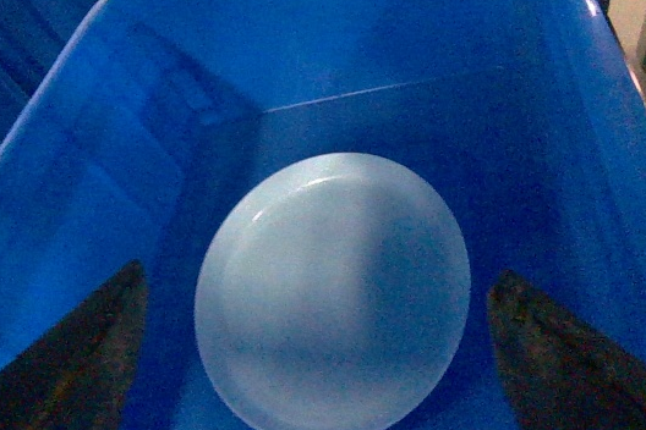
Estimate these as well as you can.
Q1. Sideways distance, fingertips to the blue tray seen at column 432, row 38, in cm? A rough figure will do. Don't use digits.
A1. Eleven centimetres to the right.

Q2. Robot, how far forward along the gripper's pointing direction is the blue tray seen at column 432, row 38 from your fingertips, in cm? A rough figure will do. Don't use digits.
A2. Thirty-one centimetres.

